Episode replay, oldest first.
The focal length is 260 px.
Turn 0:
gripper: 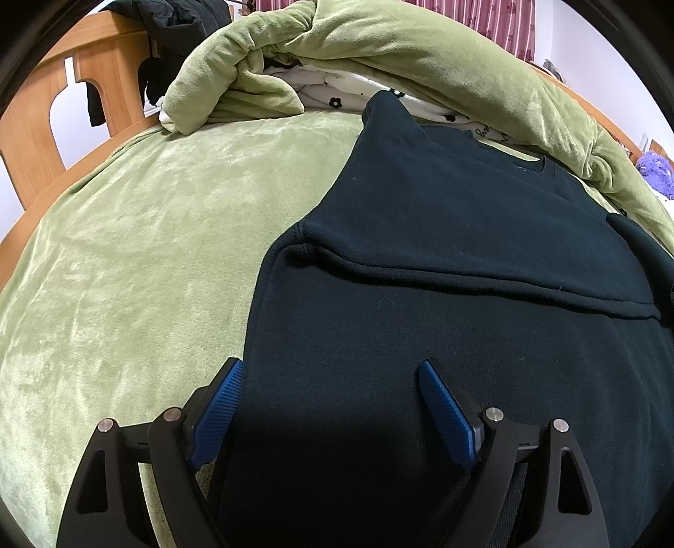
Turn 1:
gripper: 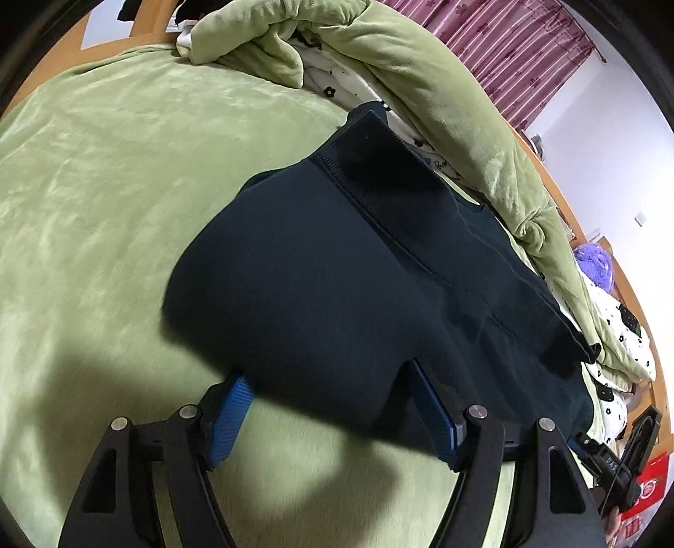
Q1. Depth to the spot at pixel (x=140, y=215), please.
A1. 11.6 centimetres

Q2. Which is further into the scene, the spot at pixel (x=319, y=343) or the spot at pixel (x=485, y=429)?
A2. the spot at pixel (x=319, y=343)

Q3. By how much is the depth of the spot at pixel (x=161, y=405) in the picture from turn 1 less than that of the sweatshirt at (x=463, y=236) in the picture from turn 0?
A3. 7.4 centimetres

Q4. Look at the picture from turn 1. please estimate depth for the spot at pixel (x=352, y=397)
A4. 10.6 centimetres

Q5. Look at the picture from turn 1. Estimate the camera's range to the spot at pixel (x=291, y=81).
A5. 36.4 centimetres

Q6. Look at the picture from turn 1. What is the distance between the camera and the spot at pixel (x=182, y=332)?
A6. 9.9 centimetres

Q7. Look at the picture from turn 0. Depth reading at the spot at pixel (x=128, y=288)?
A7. 13.9 centimetres

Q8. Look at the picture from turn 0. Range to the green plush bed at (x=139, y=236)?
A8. 17.3 centimetres

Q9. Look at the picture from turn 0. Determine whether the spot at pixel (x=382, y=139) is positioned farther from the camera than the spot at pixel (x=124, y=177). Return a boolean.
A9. false

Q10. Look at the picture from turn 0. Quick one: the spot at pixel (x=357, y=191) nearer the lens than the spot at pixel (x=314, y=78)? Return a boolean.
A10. true

